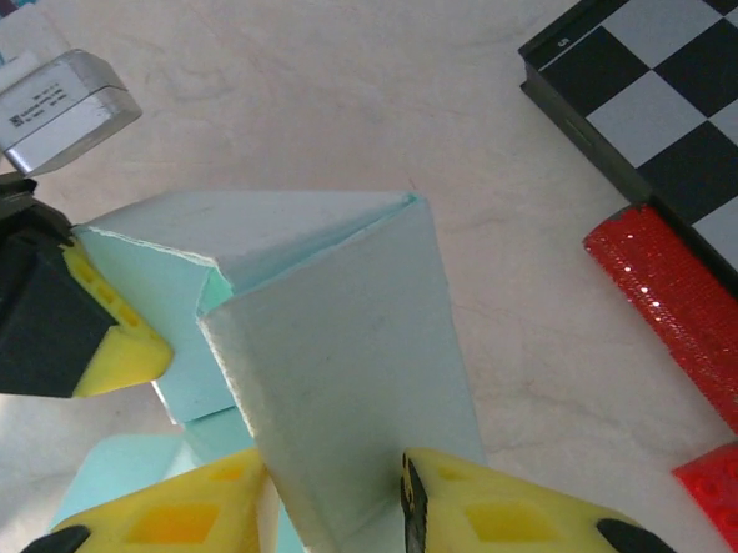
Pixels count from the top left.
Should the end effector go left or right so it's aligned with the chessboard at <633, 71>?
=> Right
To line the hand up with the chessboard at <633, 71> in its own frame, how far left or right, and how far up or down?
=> 0.161 meters to the right; 0.062 meters up
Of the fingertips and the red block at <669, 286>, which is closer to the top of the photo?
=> The red block at <669, 286>
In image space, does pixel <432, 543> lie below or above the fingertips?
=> Below
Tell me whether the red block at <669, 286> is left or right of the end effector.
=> Right
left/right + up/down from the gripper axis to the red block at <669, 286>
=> 0.169 meters to the right; 0.035 meters down
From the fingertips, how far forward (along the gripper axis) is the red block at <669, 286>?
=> 0.154 meters
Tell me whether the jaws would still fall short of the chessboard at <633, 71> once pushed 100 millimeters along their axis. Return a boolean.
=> True
